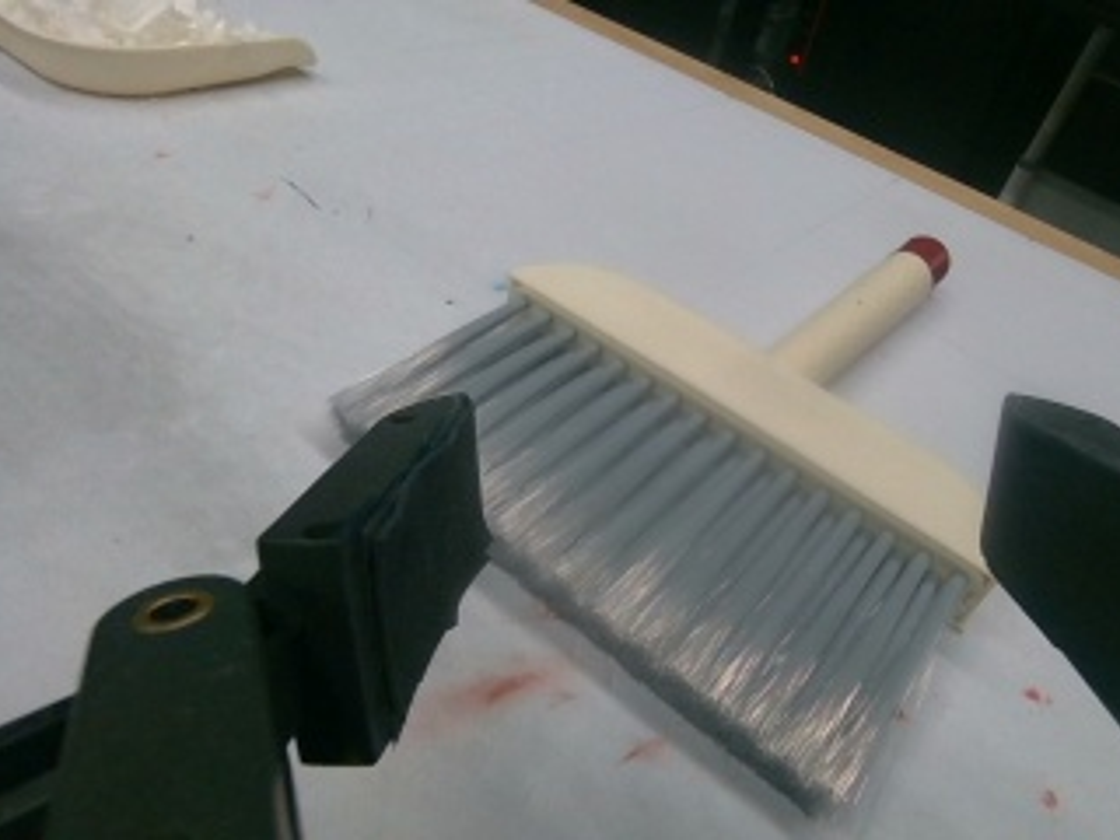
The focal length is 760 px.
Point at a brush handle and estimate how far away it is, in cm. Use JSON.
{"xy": [841, 330], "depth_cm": 25.5}
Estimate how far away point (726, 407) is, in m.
0.205
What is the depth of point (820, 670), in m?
0.165
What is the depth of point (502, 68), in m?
0.422
